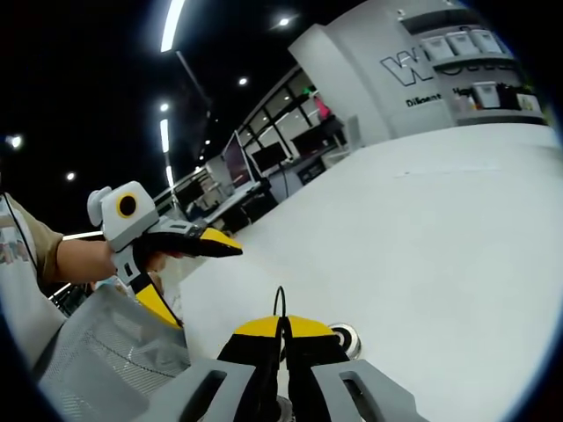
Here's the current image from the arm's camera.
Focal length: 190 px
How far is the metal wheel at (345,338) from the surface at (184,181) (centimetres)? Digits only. 489.6
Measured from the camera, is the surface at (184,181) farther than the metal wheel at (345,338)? Yes.
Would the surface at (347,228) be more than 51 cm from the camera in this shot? No.
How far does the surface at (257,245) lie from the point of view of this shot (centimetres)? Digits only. 47.6
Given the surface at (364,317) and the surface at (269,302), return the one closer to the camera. surface at (364,317)
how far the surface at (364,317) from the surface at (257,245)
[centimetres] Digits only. 35.4
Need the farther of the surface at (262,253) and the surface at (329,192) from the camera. surface at (329,192)
